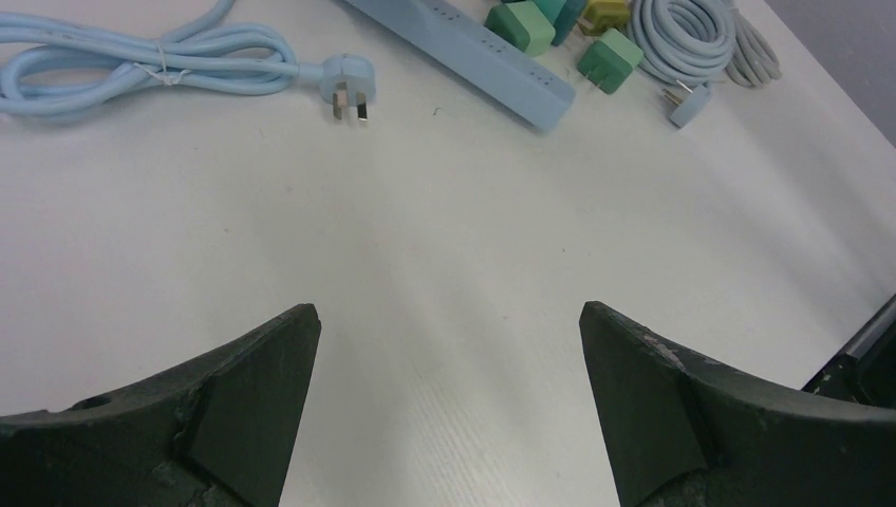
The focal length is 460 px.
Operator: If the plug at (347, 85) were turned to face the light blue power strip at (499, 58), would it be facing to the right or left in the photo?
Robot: right
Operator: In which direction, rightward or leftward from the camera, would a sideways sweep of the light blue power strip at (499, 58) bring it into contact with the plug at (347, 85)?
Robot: leftward
